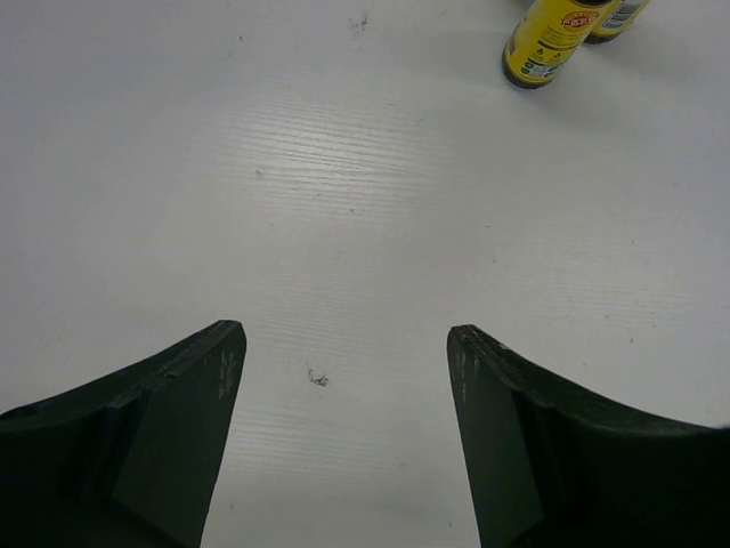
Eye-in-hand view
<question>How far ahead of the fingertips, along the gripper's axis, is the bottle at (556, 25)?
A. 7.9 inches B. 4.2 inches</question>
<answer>A</answer>
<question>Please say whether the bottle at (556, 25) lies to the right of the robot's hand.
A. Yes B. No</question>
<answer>A</answer>
